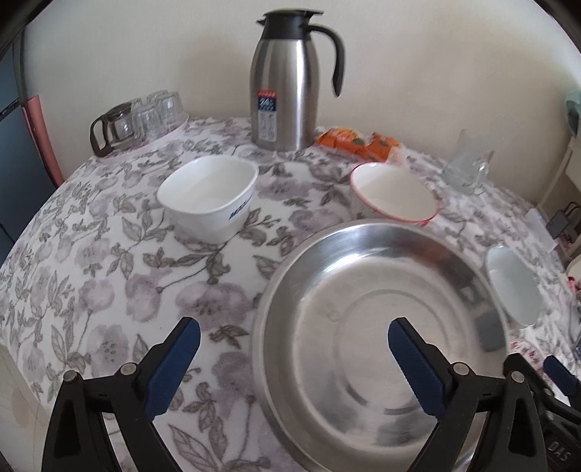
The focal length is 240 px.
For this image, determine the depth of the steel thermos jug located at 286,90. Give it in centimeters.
About 33.8 centimeters.
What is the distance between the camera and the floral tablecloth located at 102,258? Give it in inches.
About 9.6 inches.
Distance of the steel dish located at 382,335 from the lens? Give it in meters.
About 0.175 meters.
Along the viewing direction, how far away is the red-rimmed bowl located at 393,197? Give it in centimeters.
About 31.0 centimeters.
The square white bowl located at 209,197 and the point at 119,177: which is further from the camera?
The point at 119,177.
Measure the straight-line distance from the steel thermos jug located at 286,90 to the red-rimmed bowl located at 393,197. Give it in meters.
About 0.243 meters.
